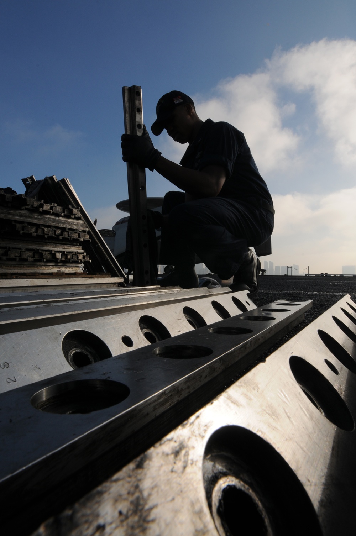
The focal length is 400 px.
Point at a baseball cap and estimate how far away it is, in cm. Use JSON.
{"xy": [168, 108], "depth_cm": 204.3}
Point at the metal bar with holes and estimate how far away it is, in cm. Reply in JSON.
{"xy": [136, 190], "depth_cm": 206.6}
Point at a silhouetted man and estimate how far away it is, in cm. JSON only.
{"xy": [206, 195], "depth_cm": 185.7}
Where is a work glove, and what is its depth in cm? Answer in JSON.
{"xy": [139, 149], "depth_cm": 189.9}
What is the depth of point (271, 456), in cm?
65.0
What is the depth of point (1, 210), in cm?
187.2
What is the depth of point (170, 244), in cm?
211.6
